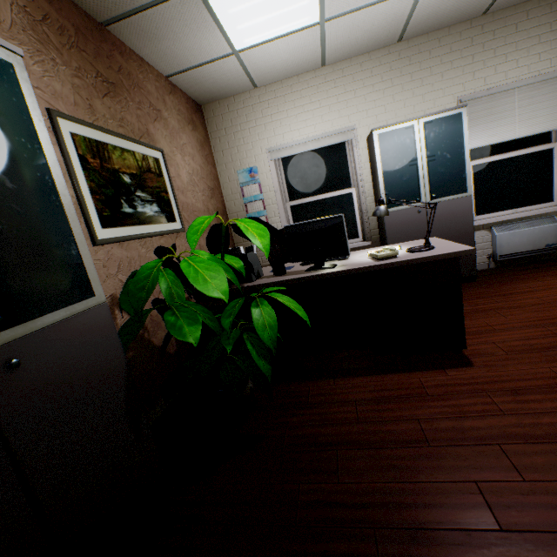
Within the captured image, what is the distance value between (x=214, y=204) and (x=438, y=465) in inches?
154

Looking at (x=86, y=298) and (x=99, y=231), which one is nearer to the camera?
(x=86, y=298)

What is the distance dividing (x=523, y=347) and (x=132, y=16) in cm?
425

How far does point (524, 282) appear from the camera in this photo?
3426 mm

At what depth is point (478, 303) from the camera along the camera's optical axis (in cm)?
312

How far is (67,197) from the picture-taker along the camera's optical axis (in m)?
1.21

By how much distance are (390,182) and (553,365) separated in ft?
8.45

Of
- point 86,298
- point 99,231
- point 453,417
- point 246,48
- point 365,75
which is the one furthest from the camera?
point 365,75

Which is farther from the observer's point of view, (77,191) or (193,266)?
(77,191)

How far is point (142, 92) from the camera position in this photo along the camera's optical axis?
2.84m

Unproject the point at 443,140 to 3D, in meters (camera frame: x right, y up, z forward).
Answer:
(2.04, 1.71, 3.45)

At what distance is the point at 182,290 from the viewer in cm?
185

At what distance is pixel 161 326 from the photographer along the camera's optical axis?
8.32ft

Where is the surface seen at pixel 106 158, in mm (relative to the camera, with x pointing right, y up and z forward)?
(-1360, 947, 2203)

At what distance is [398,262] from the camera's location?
2115mm

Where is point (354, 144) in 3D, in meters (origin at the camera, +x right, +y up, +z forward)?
(1.12, 1.97, 4.09)

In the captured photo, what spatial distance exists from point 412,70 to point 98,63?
12.4 ft

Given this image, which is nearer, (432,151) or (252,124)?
(432,151)

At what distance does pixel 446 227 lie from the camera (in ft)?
12.0

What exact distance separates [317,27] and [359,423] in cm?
390

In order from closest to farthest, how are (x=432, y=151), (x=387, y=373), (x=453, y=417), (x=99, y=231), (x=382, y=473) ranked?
1. (x=382, y=473)
2. (x=453, y=417)
3. (x=99, y=231)
4. (x=387, y=373)
5. (x=432, y=151)

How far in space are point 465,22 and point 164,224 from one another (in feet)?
14.9

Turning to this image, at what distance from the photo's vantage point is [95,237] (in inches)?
76.9
